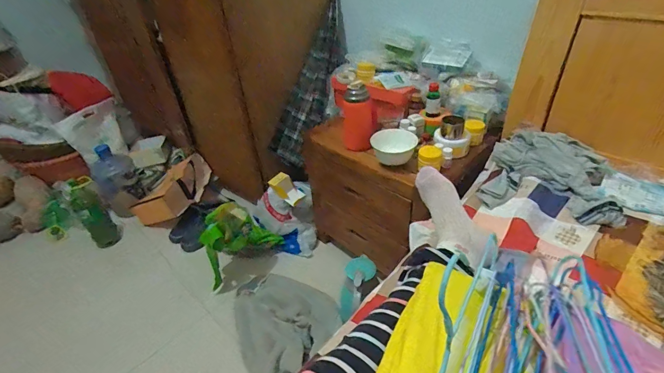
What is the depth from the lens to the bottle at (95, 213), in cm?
160.4
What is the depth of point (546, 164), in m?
0.78
